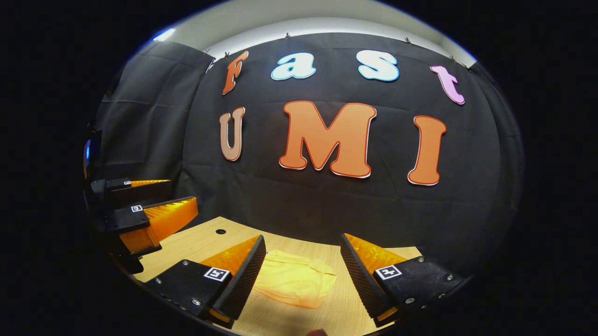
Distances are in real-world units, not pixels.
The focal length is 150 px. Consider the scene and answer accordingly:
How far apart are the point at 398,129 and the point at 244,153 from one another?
0.645 metres

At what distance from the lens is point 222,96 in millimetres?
646

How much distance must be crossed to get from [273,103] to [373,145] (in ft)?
1.444

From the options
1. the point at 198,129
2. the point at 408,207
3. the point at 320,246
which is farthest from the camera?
the point at 198,129

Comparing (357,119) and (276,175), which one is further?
(276,175)

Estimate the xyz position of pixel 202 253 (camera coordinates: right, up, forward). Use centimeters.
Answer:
(-35.4, -33.5, 38.3)

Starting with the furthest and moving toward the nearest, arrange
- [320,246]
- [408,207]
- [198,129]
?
[198,129] → [320,246] → [408,207]

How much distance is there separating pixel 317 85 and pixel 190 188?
2.986 ft

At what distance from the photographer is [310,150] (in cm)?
54.2

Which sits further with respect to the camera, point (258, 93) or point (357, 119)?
point (258, 93)

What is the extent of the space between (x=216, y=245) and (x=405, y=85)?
3.473 feet

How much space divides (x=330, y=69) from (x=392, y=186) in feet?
1.936

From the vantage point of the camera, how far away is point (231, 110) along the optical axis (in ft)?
2.107

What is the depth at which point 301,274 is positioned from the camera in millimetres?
369

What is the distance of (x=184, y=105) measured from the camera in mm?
583

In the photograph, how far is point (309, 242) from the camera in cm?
60.3

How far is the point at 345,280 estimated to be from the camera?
34.3 cm

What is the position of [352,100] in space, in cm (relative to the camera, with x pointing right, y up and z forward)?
(19.4, 29.9, 47.3)

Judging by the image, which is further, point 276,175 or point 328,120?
point 276,175

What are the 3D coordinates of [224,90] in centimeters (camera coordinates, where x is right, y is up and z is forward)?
(-41.8, 51.4, 63.9)

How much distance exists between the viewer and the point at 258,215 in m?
0.669

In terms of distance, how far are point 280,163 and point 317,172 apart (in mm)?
154

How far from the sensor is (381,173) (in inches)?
18.84
